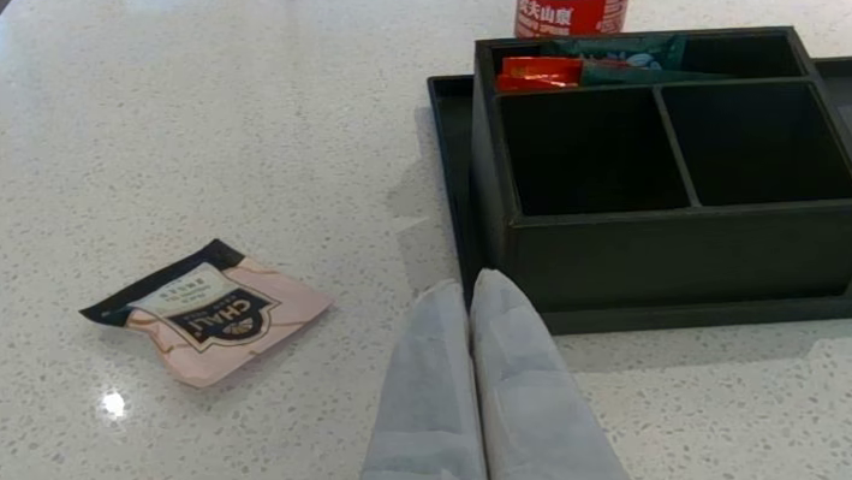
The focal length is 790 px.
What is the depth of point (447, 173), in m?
0.46
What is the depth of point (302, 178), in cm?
48.1
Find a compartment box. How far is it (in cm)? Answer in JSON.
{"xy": [674, 191], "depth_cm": 35.3}
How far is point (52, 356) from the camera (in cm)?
37.8
